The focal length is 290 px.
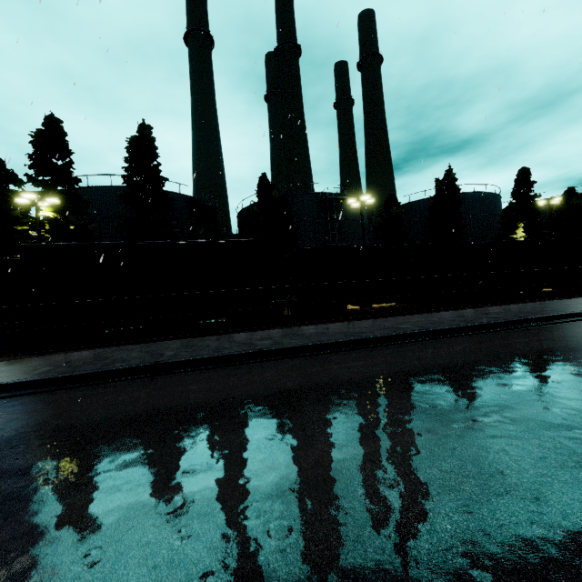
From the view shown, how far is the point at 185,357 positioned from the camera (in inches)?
339

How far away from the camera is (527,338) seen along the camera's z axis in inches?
354

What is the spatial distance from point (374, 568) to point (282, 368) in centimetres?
568

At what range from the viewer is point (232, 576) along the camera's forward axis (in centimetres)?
199

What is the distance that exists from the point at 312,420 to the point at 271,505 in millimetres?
1772

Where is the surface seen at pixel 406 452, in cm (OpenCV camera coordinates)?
(132, 184, 332)

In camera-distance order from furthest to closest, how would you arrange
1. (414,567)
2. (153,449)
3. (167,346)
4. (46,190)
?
(46,190)
(167,346)
(153,449)
(414,567)

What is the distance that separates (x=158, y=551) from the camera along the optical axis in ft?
7.35

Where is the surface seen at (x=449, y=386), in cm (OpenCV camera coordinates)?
(293, 175, 537)

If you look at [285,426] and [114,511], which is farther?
[285,426]

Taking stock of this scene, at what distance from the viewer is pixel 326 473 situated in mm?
3051

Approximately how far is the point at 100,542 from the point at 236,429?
6.62ft

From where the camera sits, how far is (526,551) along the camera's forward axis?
6.59 ft

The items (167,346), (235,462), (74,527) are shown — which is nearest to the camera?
(74,527)

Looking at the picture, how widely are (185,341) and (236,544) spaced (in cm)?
1109

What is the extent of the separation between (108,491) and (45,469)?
1.23m

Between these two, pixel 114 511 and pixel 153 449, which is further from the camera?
pixel 153 449

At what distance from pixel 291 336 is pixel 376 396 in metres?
6.47

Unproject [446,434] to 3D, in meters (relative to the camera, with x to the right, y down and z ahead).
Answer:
(1.96, 1.80, 3.66)

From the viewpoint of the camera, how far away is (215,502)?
2.74 metres

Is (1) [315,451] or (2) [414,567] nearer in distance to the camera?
(2) [414,567]

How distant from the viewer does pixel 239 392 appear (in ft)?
19.5

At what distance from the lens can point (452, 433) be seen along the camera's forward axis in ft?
12.0
